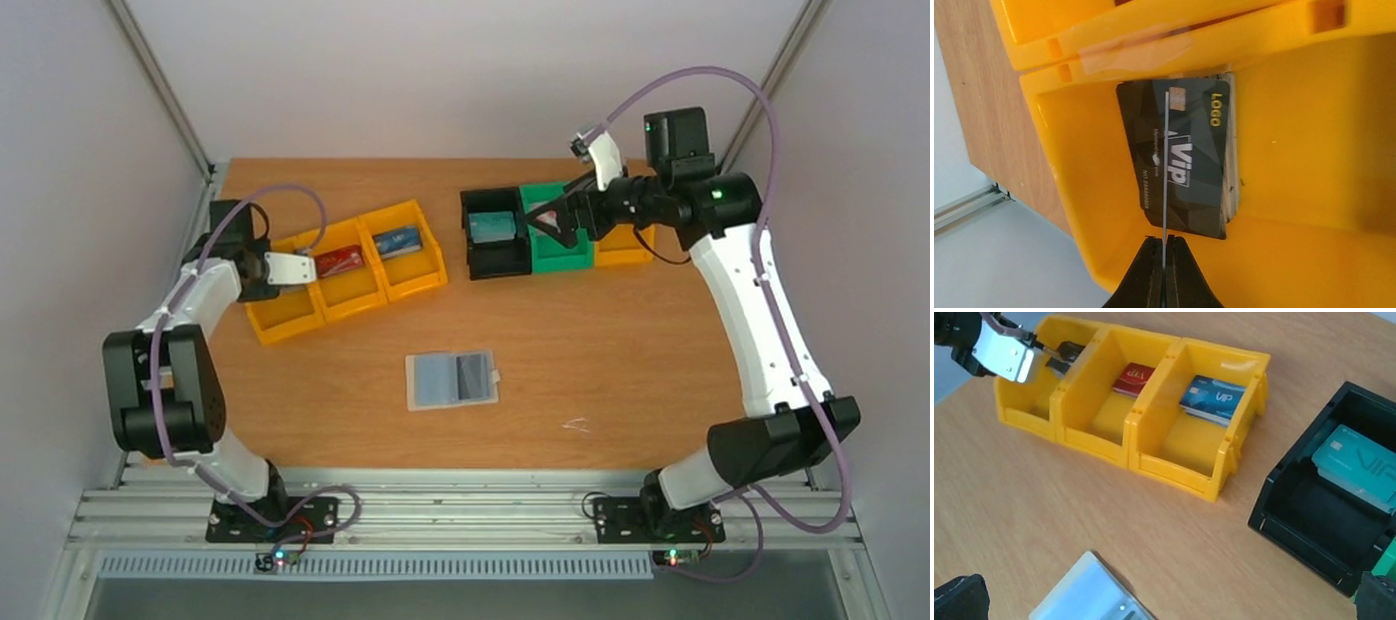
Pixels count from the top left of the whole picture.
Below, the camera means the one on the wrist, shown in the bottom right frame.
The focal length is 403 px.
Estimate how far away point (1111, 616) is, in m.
0.441
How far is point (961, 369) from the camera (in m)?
0.768
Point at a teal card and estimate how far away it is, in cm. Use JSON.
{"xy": [1366, 465], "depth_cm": 42.1}
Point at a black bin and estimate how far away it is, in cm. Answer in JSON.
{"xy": [1324, 521], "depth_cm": 43.9}
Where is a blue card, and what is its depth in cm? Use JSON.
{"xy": [1210, 398], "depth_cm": 52.8}
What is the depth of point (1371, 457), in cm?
42.3
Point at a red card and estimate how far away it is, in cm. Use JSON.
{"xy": [1135, 376], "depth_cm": 59.4}
